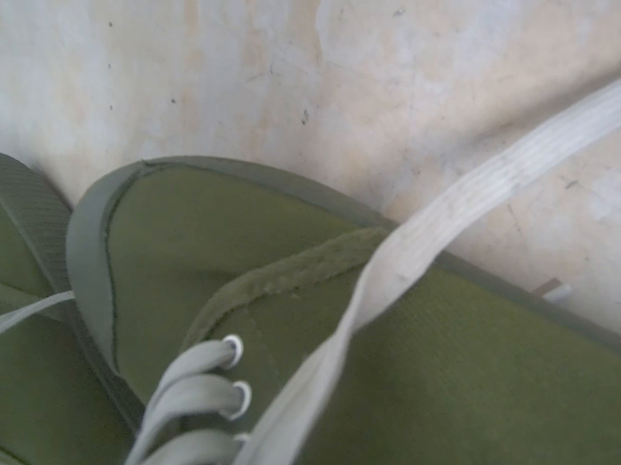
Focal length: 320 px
the shoe at column 1, row 426 forward separation from fingertips along the tool axis ... 23 millimeters.
the shoe at column 1, row 426 left/right of gripper ... Left.
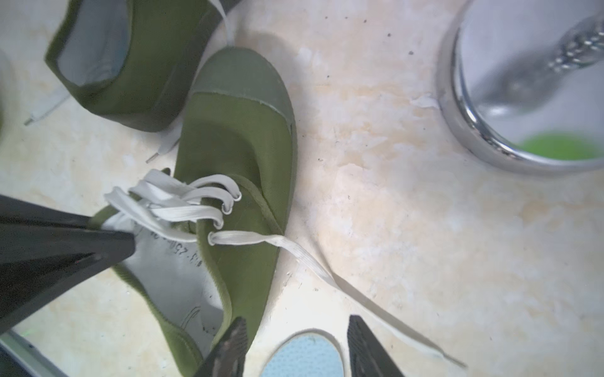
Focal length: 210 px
the shoe at column 139, row 84 forward separation from fingertips along the tool axis ... 126 millimeters.
the shoe at column 139, row 84 left/right of gripper ... Left.
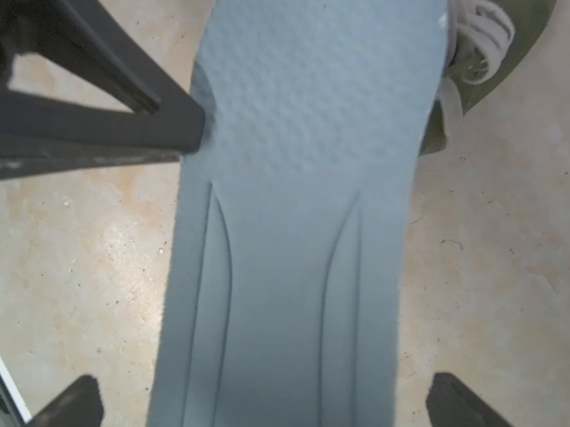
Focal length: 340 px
the olive green shoe forward separation from fingertips along the tool axis ... 139 millimeters.
the olive green shoe left/right of gripper ... Right.
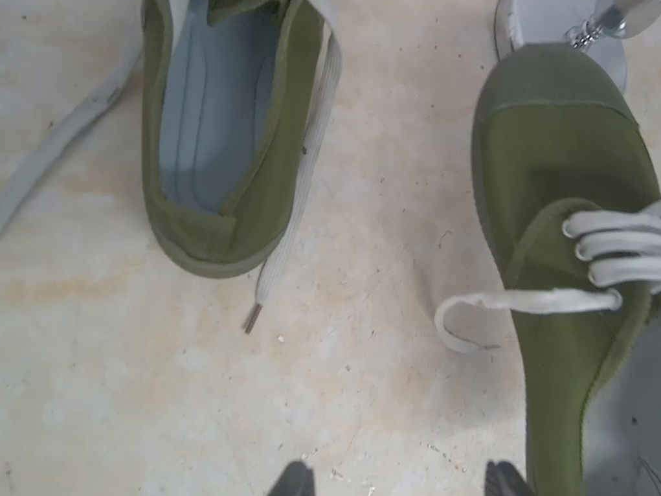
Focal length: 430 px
the tucked insole at column 219, row 79 forward separation from fingertips along the tool axis ... 166 millimeters.
the tucked insole at column 219, row 79 left/right of gripper ... Left.
